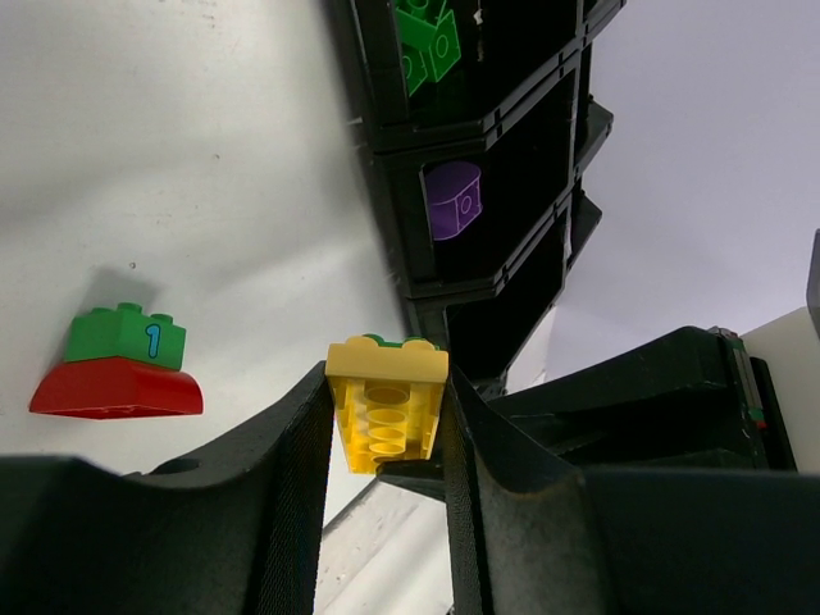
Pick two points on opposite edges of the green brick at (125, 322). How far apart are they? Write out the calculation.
Actual size ≈ 2.1 cm
Edge pixels: (124, 357), (127, 304)
Size in the image = √((127 - 124)² + (357 - 304)²) = 53 px
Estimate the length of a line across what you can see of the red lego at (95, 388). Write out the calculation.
Actual size ≈ 6.3 cm
Edge pixels: (39, 388), (197, 388)
Size in the image = 197 - 39 = 158 px
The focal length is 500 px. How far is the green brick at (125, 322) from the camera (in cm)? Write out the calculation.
Depth = focal length · actual size / size in the image = 500 · 2.1 / 53 = 19.8 cm
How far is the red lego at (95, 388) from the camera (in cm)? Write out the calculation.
Depth = focal length · actual size / size in the image = 500 · 6.3 / 158 = 19.9 cm
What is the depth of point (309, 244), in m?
0.311
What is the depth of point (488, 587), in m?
0.070
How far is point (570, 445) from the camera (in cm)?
18.9
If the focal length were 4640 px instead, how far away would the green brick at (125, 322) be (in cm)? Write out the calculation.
Depth = focal length · actual size / size in the image = 4640 · 2.1 / 53 = 183.8 cm
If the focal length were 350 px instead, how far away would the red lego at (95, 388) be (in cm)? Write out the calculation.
Depth = focal length · actual size / size in the image = 350 · 6.3 / 158 = 14.0 cm
